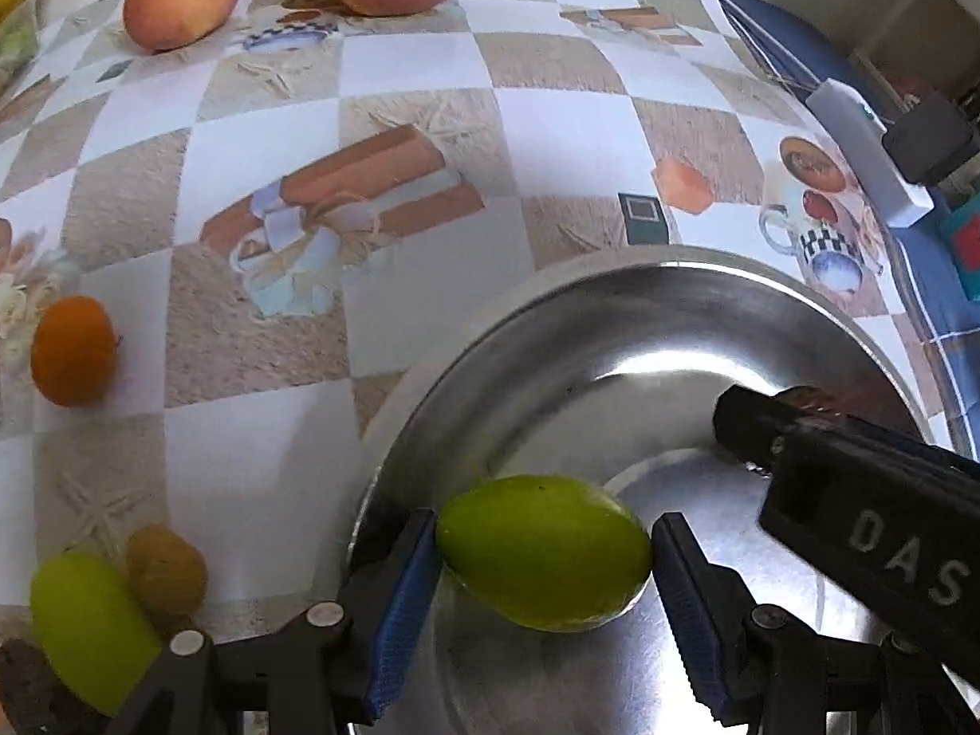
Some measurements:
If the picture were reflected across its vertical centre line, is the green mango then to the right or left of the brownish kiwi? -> Left
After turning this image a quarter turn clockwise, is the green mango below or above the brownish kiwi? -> Below
